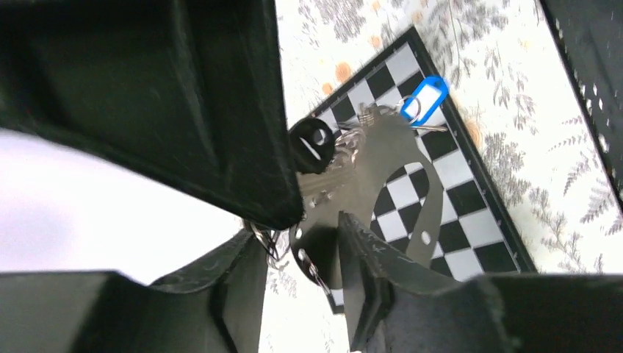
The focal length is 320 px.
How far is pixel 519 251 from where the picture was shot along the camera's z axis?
12.63 inches

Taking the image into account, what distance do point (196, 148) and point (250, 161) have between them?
1.8cm

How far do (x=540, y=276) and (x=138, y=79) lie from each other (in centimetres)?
8.8

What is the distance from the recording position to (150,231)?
2.282 feet

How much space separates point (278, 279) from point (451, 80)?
0.495m

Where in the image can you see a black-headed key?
(316, 140)

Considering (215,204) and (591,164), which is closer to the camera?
(215,204)

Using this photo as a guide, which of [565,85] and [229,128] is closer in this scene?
[229,128]

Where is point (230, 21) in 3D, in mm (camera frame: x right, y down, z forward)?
(-22, -42, 83)

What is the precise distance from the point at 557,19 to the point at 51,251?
0.816 m

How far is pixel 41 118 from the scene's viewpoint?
0.211 ft

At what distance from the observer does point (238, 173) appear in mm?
100

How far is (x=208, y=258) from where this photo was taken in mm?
89

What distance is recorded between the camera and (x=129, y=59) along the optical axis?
0.246 ft

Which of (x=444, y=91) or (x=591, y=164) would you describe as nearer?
(x=591, y=164)

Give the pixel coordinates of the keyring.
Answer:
(427, 98)

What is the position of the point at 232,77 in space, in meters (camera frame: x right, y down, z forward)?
(-0.023, -0.029, 0.089)

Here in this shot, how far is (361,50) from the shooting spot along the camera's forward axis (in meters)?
0.451

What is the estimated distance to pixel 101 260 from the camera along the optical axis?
0.621 metres
